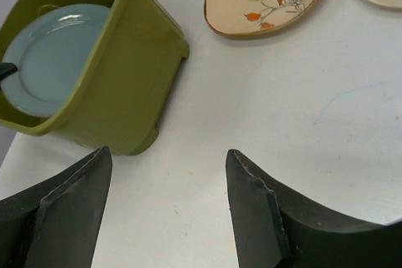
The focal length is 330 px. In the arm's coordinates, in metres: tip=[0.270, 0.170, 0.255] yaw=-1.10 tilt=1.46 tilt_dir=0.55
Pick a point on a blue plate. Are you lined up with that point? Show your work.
Blue plate: at (52, 57)
Where the gripper would land if lowered straight down: (319, 241)
Gap right in the picture ≈ -0.305 m
Gap up in the picture ≈ 0.287 m
Picture right, in the arm's axes = (cos(yaw), sin(yaw)) = (cos(-1.10), sin(-1.10)) = (0.454, -0.891)
Picture up, in the arm's axes = (-sin(yaw), cos(yaw)) = (0.891, 0.454)
Move = gap right × picture right + gap up × picture up = -0.305 × (0.454, -0.891) + 0.287 × (0.891, 0.454) = (0.117, 0.402) m
New position = tip + move = (0.270, 0.170) + (0.117, 0.402) = (0.387, 0.572) m
Length of the move = √(0.117² + 0.402²) = 0.419 m
Lined up (within 0.02 m)? 0.419 ≥ 0.02, so no
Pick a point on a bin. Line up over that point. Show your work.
Bin: at (115, 82)
Where the gripper would land if lowered straight down: (319, 241)
Gap right in the picture ≈ -0.180 m
Gap up in the picture ≈ 0.196 m
Picture right, in the arm's axes = (cos(yaw), sin(yaw)) = (cos(-1.10), sin(-1.10)) = (0.454, -0.891)
Picture up, in the arm's axes = (-sin(yaw), cos(yaw)) = (0.891, 0.454)
Move = gap right × picture right + gap up × picture up = -0.180 × (0.454, -0.891) + 0.196 × (0.891, 0.454) = (0.093, 0.249) m
New position = tip + move = (0.270, 0.170) + (0.093, 0.249) = (0.363, 0.419) m
Length of the move = √(0.093² + 0.249²) = 0.266 m
Lined up to begin with (within 0.02 m)? 0.266 ≥ 0.02, so no
